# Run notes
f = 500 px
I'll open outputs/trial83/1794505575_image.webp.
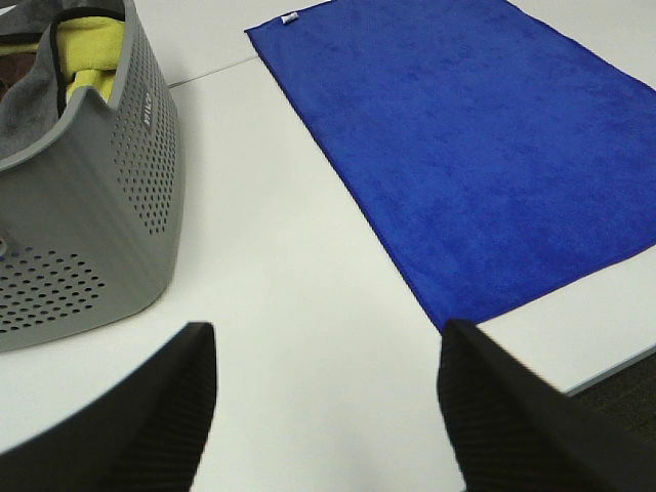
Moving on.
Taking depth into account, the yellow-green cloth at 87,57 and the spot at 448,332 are nineteen inches apart.
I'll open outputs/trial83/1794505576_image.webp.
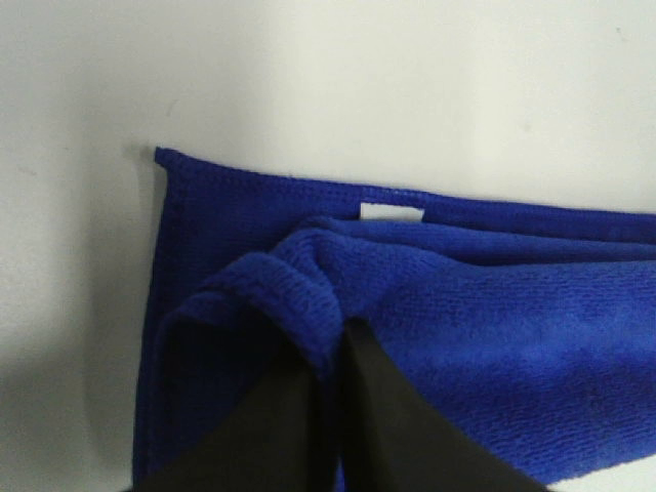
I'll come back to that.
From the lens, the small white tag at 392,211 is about six inches away.
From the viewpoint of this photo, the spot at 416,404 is three inches away.
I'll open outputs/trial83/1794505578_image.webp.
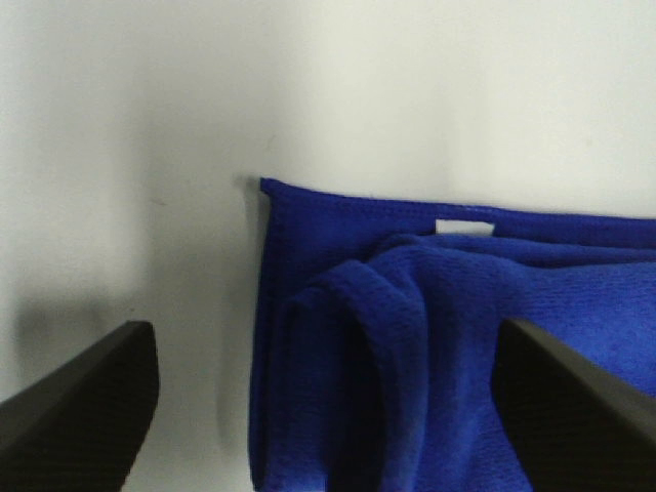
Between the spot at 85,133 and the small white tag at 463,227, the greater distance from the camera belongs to the small white tag at 463,227.
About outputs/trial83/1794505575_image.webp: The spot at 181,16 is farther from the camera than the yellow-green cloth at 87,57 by fourteen inches.
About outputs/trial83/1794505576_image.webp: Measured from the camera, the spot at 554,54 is eight inches away.
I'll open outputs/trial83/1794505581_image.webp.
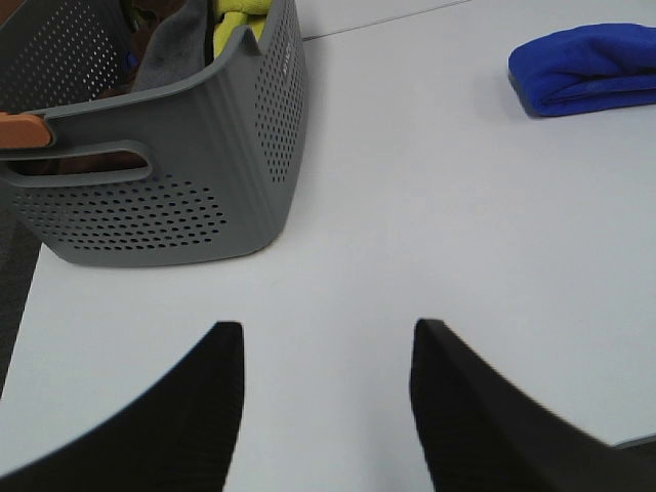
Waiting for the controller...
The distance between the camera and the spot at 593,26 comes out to twenty inches.
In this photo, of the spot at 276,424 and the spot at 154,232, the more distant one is the spot at 154,232.
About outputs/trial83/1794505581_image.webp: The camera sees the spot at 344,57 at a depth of twenty-six inches.
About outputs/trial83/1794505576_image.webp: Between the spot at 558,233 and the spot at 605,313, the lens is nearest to the spot at 605,313.
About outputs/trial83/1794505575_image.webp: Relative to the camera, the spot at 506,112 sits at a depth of twenty-two inches.
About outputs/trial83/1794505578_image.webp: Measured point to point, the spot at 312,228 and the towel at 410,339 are two inches apart.
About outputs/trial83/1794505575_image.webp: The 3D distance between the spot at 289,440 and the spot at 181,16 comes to twenty-eight inches.
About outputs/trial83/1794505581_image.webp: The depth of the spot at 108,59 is twenty-three inches.
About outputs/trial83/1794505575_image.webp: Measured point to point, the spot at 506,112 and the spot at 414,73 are five inches apart.
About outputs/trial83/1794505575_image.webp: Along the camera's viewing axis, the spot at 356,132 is twenty-two inches out.
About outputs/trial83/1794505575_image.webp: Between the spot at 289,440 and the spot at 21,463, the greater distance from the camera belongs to the spot at 289,440.
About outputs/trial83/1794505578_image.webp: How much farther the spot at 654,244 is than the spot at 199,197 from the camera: two inches.
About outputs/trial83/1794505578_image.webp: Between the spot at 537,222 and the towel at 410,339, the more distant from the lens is the spot at 537,222.
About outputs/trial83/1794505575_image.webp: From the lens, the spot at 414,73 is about twenty-four inches away.
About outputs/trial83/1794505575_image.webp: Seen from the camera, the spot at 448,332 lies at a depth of four inches.
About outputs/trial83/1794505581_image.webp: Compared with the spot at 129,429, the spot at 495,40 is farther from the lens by twenty-two inches.
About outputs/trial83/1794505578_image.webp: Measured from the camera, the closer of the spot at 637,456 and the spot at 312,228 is the spot at 637,456.
